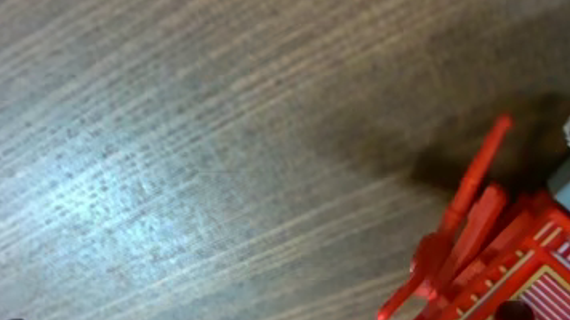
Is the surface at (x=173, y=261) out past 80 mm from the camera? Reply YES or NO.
YES
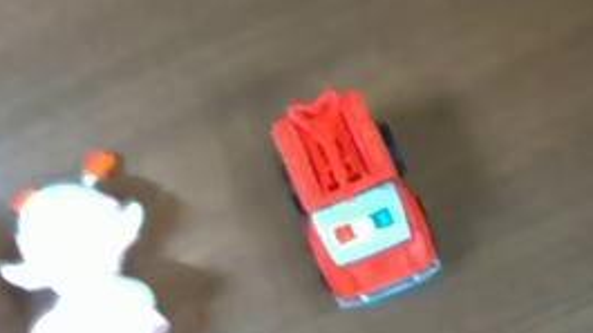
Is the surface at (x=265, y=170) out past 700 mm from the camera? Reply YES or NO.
NO
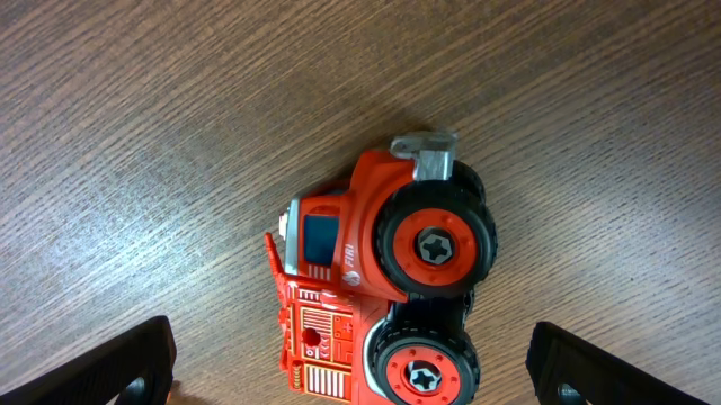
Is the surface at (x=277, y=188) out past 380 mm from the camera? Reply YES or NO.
NO
